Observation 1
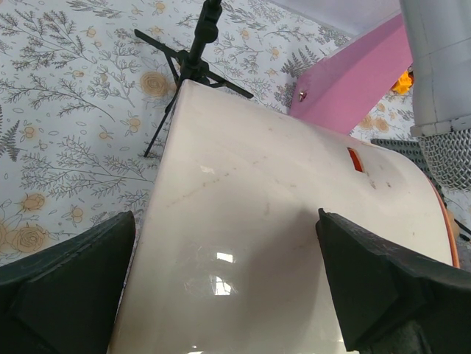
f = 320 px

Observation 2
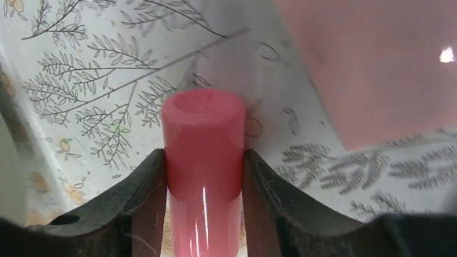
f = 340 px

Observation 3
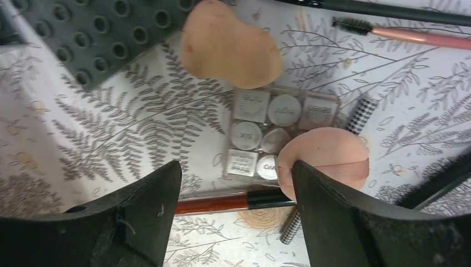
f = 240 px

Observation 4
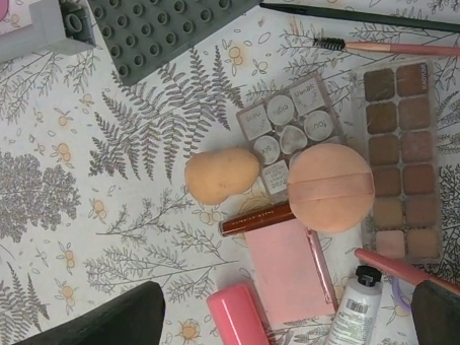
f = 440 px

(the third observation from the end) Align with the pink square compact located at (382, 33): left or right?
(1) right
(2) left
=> (1) right
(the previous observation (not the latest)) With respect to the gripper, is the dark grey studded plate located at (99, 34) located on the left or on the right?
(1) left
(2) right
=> (1) left
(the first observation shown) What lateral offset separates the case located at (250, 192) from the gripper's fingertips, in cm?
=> right: 1.0 centimeters
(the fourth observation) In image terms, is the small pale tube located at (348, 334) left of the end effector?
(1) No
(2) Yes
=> (1) No
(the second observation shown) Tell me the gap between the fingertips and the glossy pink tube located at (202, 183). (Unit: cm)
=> 2.0 centimeters
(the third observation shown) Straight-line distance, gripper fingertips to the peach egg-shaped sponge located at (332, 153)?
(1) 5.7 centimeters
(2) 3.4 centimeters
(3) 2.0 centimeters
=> (1) 5.7 centimeters
